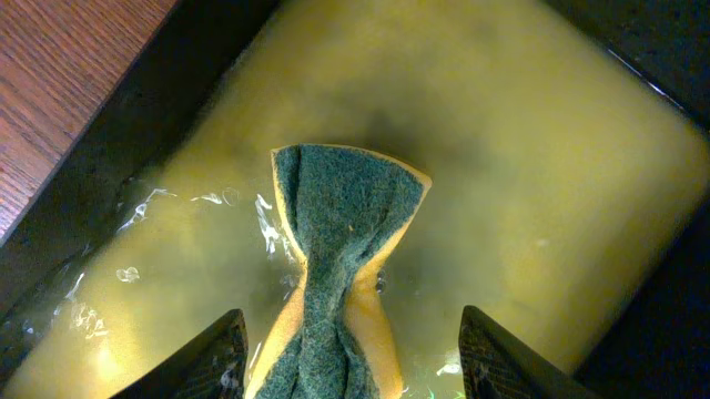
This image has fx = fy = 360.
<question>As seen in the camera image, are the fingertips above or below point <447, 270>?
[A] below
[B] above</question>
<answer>[A] below</answer>
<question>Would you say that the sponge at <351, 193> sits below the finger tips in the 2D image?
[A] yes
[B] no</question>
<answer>[B] no</answer>
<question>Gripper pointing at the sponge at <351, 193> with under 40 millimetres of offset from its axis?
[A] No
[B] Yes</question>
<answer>[B] Yes</answer>
